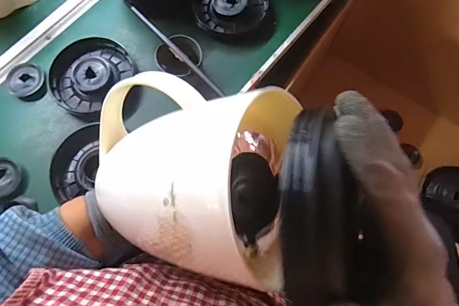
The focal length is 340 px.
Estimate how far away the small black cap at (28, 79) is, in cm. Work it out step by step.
Edges: (5, 81), (46, 81)
Physical size ≈ 6.8 cm
Size in the image = 46 − 5 = 41 px
Depth = focal length × physical size ÷ size in the image = 340 × 6.8 ÷ 41 = 56.4 cm
